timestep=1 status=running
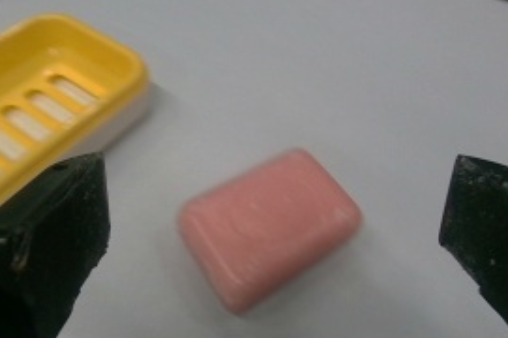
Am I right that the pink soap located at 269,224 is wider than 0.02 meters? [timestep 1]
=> yes
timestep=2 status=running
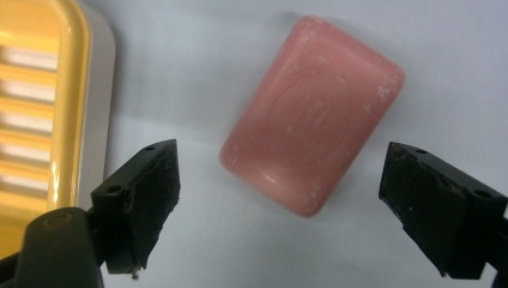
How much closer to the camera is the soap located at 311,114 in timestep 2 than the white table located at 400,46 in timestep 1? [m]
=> 0.214 meters
